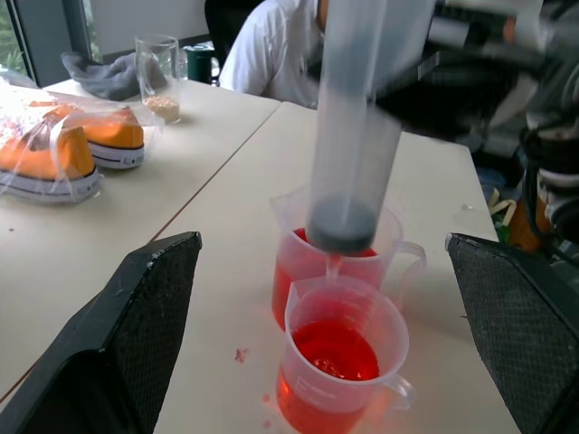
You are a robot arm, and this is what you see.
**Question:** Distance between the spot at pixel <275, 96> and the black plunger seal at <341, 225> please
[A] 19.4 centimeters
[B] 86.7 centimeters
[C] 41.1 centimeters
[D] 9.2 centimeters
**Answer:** B

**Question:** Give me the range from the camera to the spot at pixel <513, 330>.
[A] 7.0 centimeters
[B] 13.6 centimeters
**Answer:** A

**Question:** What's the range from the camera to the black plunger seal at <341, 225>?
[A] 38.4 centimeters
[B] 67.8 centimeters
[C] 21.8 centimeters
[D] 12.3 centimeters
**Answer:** C

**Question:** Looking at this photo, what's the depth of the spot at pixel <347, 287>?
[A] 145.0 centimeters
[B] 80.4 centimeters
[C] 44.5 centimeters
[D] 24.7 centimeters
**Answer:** D

